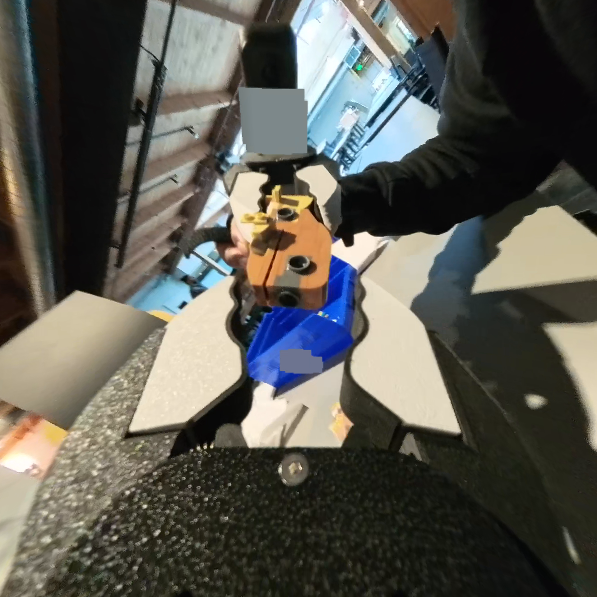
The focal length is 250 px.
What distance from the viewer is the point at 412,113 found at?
1.545 m

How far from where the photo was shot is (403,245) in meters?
0.534

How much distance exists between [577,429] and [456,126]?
31.3 centimetres

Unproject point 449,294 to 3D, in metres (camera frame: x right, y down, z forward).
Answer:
(0.206, -0.005, 0.342)

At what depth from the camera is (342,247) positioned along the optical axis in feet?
2.192

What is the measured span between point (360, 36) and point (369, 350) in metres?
6.409

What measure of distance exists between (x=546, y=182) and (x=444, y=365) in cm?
188.8

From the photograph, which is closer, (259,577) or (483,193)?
(259,577)

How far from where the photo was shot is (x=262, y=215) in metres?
0.143

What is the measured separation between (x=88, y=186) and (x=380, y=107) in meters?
3.933

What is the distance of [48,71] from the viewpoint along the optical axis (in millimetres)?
1840

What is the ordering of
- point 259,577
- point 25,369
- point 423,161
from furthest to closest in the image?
point 25,369, point 423,161, point 259,577

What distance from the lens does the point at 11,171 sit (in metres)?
1.837

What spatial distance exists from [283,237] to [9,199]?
3090 millimetres

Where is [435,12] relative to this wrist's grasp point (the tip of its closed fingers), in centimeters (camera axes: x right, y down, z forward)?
(60.7, -125.3, 96.3)

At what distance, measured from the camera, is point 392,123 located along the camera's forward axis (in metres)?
2.018

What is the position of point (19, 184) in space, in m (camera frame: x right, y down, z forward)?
(-2.135, -0.873, 1.914)

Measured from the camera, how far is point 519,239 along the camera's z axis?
303 mm

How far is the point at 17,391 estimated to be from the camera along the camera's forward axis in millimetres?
522

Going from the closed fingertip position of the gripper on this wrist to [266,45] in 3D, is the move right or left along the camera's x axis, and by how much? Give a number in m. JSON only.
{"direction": "left", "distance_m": 0.023}

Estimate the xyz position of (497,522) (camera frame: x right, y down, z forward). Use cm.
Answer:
(3.6, 4.1, 4.5)

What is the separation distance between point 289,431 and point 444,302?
13.40 inches

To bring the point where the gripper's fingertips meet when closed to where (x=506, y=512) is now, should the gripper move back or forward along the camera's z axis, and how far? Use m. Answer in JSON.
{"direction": "back", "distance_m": 0.096}

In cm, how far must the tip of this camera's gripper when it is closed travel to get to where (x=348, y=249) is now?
53.5

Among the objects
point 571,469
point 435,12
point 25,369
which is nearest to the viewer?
point 571,469

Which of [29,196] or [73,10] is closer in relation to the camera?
[73,10]

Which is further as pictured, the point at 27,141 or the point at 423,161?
the point at 27,141
